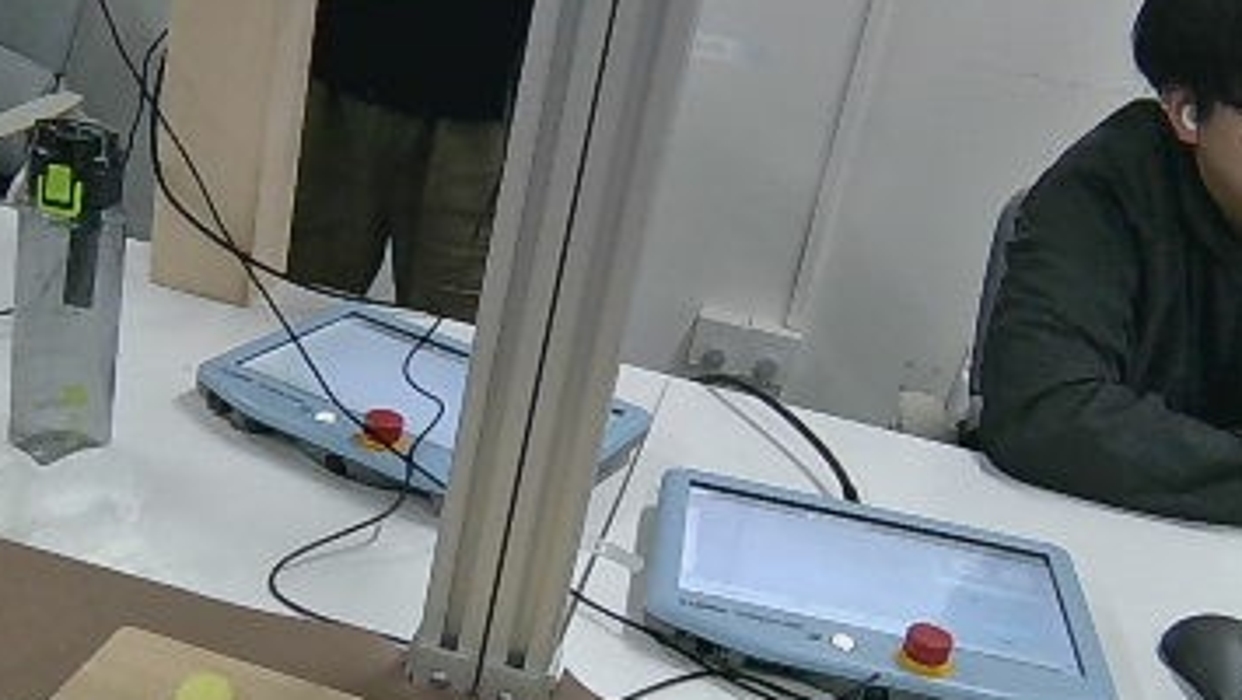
### Width of the bottle please. Reply in plain English.
The real-world width of the bottle is close to 67 mm.

### Before I go further, how long is the bottle? Reply in plain English.
The estimated length of the bottle is 225 mm.

### How far from the camera would you say the bottle is? Reply in plain English.
The bottle appears at a camera distance of 1003 mm.

